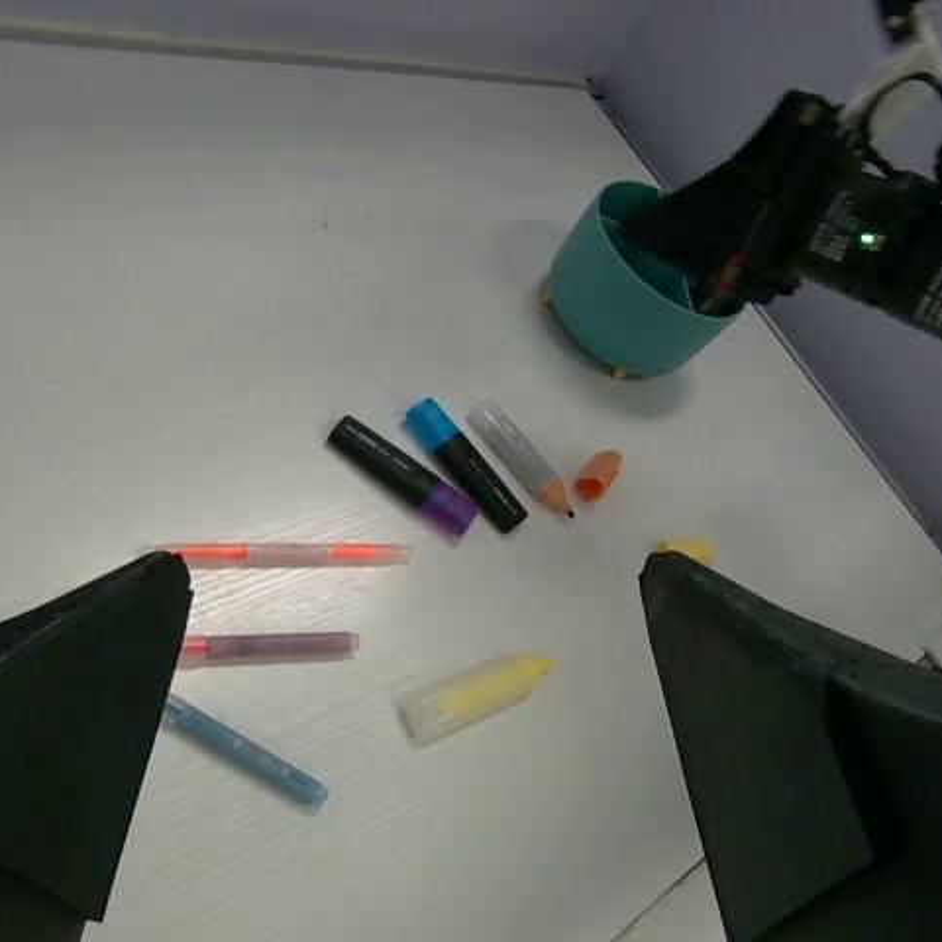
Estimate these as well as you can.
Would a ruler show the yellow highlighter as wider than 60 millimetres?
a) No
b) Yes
a
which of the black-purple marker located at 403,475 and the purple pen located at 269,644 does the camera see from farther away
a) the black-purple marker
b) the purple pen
a
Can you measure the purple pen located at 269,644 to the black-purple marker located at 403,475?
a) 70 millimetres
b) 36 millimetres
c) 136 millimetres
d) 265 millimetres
c
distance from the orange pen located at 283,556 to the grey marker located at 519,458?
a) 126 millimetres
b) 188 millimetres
b
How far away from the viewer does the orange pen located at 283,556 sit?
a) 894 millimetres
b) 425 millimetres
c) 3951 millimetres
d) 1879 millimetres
b
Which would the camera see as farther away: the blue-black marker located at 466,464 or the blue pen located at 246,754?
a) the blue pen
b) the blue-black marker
b
